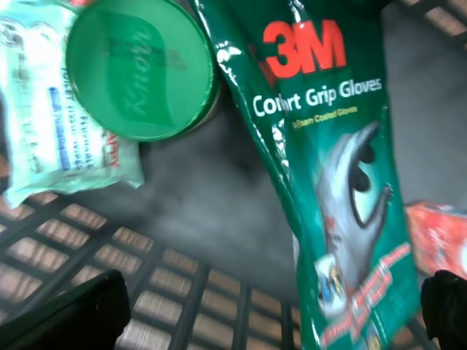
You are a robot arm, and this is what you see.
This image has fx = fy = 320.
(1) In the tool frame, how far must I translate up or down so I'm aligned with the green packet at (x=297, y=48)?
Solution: up by 2.3 in
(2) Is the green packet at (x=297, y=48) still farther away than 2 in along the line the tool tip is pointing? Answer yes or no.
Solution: yes
